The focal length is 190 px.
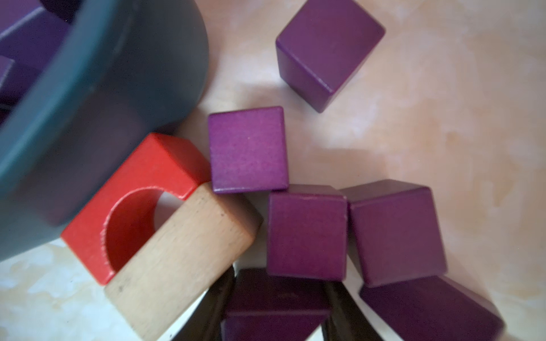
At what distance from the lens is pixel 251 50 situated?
0.10m

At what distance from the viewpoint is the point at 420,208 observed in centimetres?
6.9

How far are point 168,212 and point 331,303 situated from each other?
0.09 metres

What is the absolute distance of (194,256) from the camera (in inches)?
2.88

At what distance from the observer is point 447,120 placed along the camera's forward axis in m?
0.09

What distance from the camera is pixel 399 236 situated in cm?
7.0

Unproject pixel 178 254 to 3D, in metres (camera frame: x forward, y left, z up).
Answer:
(0.074, 0.037, -0.032)

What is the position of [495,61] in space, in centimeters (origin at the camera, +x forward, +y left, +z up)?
(9.3, -10.8, 4.7)

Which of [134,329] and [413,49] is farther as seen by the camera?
[413,49]

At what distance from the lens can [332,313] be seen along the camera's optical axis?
0.219 ft

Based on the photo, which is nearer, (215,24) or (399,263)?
(399,263)

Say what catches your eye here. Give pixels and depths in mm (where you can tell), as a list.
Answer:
- gripped brick (277,292)
- red arch block (142,176): 76 mm

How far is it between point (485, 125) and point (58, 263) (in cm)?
23.7

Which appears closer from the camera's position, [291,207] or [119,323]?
[291,207]

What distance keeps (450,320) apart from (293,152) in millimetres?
90

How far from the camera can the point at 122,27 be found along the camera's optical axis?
43mm

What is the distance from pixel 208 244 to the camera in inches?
2.87
